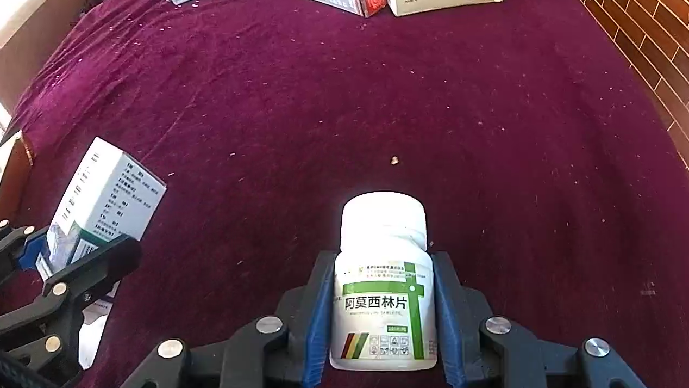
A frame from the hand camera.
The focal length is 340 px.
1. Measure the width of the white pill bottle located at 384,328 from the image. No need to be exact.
3 cm
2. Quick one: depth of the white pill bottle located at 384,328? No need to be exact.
9 cm
